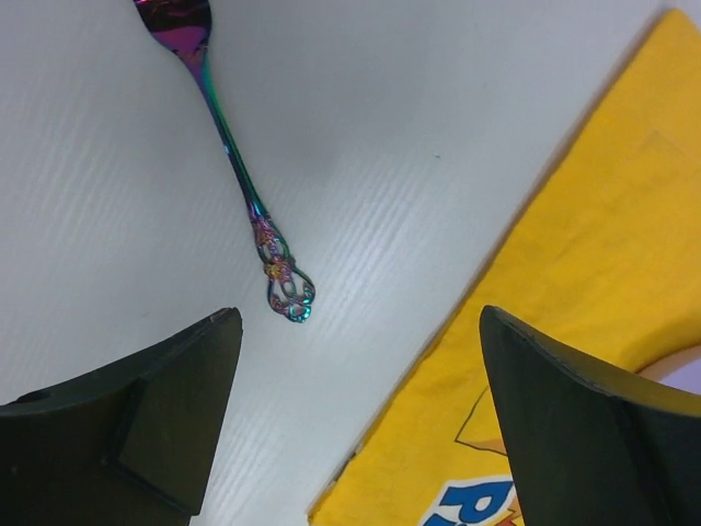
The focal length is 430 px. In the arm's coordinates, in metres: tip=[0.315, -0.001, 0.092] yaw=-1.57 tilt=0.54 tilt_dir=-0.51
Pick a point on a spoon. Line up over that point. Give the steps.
Spoon: pixel (179, 24)
Where the gripper would land: (316, 241)
Offset right in the picture ≈ -0.051 m
Offset up in the picture ≈ 0.097 m
Picture right, in the arm's axes = (cos(yaw), sin(yaw)) = (cos(-1.57), sin(-1.57)) = (0.001, -1.000)
Picture up, in the arm's axes = (-sin(yaw), cos(yaw)) = (1.000, 0.001)
Move = offset right × picture right + offset up × picture up = -0.051 × (0.001, -1.000) + 0.097 × (1.000, 0.001) = (0.097, 0.051) m
New position = tip + move = (0.315, -0.001) + (0.097, 0.051) = (0.412, 0.050) m
Length of the move = √(0.097² + 0.051²) = 0.110 m
Lined up to begin with (within 0.02 m)? 0.110 ≥ 0.02, so no
